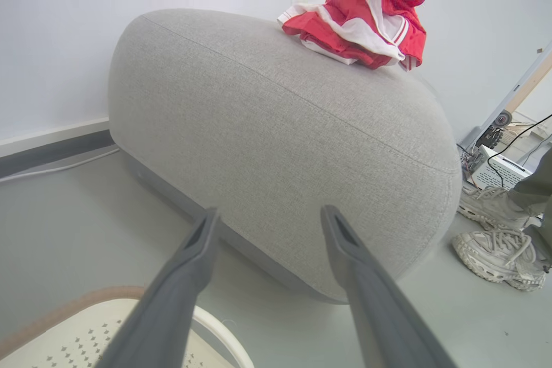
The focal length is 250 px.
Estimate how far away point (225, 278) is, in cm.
45.2
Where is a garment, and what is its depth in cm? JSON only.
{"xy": [369, 31], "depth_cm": 33.7}
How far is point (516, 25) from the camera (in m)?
1.069
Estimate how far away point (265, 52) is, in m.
0.316
